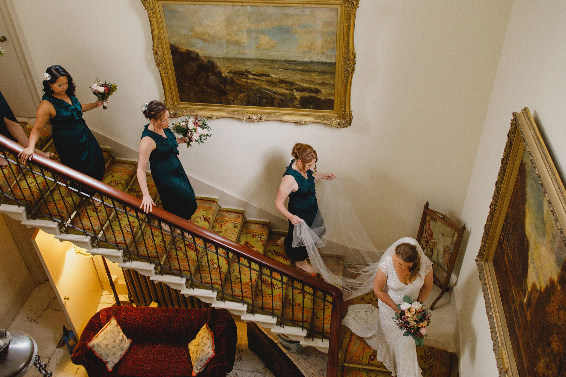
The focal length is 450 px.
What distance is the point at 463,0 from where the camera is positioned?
3824mm

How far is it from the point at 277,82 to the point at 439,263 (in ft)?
8.75

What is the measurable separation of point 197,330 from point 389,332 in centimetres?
266

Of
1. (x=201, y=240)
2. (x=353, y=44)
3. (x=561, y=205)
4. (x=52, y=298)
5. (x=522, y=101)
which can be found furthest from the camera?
(x=52, y=298)

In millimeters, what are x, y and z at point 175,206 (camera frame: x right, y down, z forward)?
(-1121, 188, 4745)

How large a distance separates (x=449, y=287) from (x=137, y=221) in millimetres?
3549

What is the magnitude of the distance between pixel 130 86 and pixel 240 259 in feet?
7.60

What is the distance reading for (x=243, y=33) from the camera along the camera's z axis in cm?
439

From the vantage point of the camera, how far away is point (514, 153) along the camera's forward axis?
308 centimetres

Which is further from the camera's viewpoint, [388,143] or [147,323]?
[147,323]

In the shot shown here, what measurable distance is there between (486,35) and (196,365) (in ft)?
15.7

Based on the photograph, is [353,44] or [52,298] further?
[52,298]

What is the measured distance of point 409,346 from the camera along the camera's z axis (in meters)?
4.33

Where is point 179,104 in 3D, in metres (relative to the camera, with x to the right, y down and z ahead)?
(-1.16, -0.95, 5.03)

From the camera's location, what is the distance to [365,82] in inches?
176

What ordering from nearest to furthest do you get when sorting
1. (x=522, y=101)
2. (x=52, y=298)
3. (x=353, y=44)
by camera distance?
1. (x=522, y=101)
2. (x=353, y=44)
3. (x=52, y=298)

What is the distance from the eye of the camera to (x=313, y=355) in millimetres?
5344

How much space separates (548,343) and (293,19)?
3.27 m

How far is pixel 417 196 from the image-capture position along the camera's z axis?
5.16 m

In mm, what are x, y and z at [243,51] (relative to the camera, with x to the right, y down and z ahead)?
(-400, -1382, 4505)

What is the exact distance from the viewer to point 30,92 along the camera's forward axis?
5.45m

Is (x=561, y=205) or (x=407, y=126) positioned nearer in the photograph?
(x=561, y=205)

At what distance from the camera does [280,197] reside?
4.64 m
